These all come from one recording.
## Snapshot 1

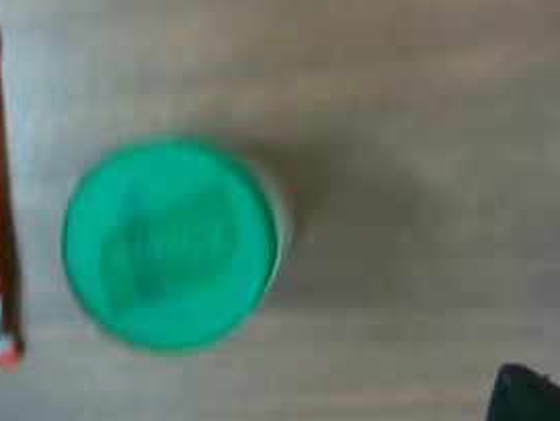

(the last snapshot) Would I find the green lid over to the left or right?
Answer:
left
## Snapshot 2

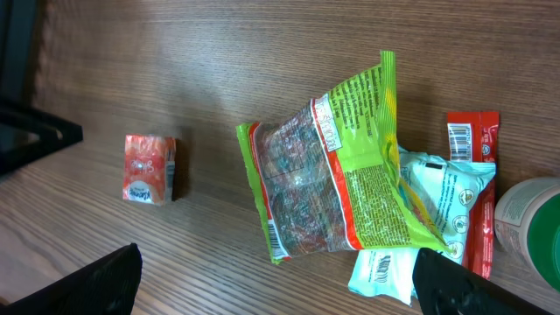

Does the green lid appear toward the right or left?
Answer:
right
